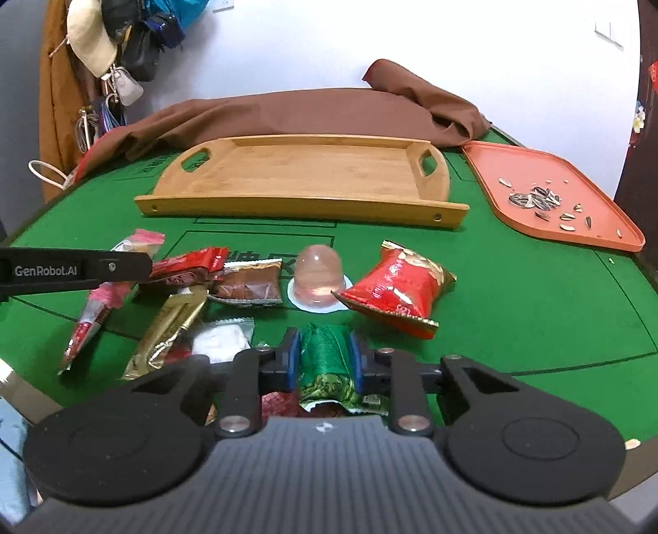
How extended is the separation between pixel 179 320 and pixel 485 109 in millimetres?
1118

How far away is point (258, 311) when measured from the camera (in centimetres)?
21.1

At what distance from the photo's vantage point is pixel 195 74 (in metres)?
0.949

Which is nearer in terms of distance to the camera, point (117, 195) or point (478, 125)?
point (117, 195)

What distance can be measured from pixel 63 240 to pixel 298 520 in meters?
0.454

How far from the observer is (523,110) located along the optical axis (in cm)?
83.7

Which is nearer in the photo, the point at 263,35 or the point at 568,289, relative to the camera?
the point at 568,289

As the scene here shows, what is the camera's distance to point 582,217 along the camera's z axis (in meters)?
0.304

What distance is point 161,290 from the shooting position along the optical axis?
0.223 meters

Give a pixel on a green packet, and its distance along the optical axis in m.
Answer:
(325,362), 0.122 m

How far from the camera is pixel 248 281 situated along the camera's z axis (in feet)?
0.673

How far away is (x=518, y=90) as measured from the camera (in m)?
0.801

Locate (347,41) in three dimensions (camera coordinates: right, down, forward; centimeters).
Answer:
(7.7, -73.1, 82.8)

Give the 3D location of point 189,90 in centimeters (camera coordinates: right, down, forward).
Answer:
(-53.3, -67.4, 99.1)

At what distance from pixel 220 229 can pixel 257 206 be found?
1.80 inches

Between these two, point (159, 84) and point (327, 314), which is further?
point (159, 84)

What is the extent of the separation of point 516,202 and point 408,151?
193mm

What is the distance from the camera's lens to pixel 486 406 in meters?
0.057
